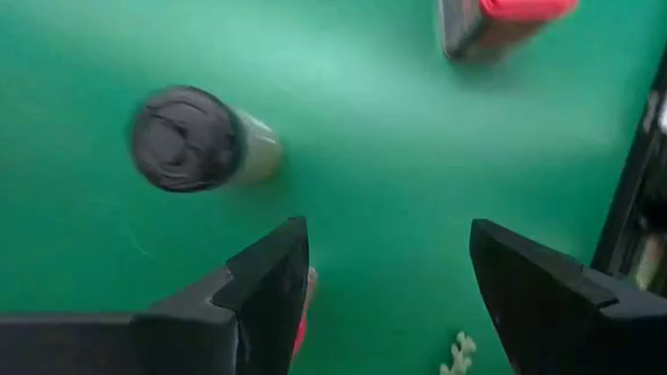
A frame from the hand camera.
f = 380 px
Give the distance from the end effector fingertips to the cap at <187, 150>.
A: 1.6 centimeters B: 5.1 centimeters C: 9.3 centimeters D: 2.8 centimeters
C
